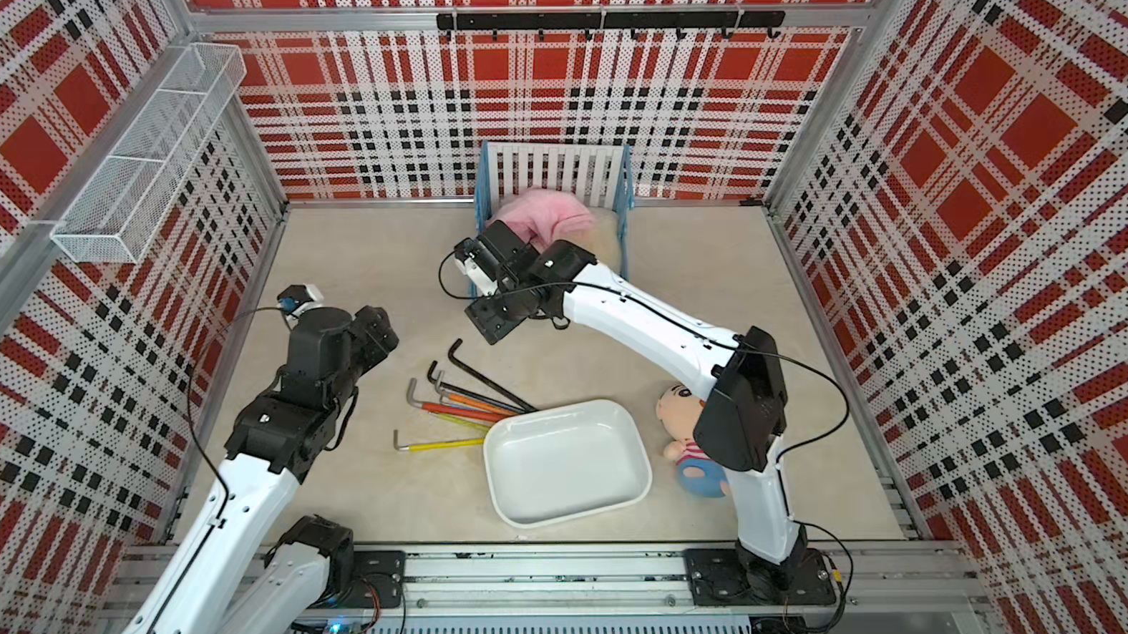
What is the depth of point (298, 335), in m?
0.540
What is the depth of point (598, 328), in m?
0.586
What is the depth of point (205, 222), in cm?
99.2
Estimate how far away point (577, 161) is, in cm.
105.5
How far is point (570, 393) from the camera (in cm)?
93.7
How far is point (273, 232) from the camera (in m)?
1.244
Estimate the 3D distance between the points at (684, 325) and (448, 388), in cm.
53.1
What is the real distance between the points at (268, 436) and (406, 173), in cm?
82.2
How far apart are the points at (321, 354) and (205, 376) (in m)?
0.596
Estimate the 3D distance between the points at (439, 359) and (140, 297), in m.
0.490
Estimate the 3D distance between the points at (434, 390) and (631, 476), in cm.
35.9
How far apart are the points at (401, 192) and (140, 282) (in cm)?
59.0
